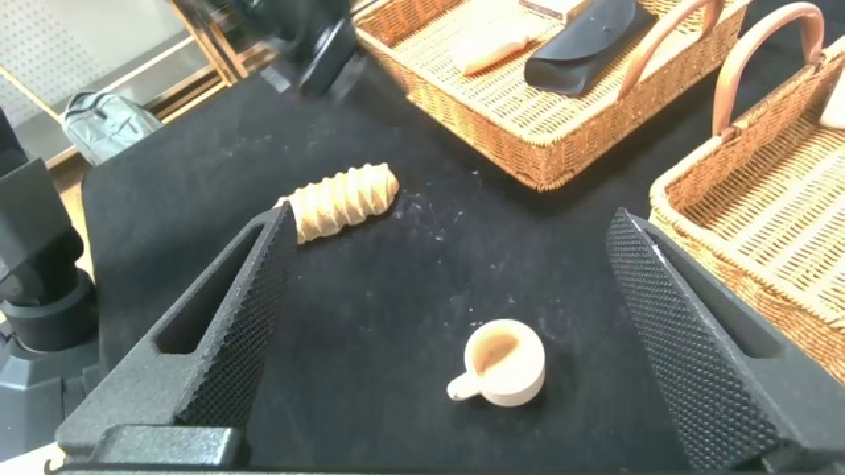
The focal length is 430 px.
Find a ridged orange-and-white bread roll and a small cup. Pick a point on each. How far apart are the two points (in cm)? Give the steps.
Ridged orange-and-white bread roll: pixel (333, 203), depth ≈ 44.9 cm
Small cup: pixel (518, 374), depth ≈ 29.7 cm
Gap across the image ≈ 20.6 cm
Depth gap = 44.9 - 29.7 = 15.2 cm
Distance = √(gap across the image² + depth gap²) = √(20.6² + 15.2²) = 25.6 cm
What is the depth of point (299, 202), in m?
0.458
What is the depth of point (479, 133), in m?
0.456
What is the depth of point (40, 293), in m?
0.461
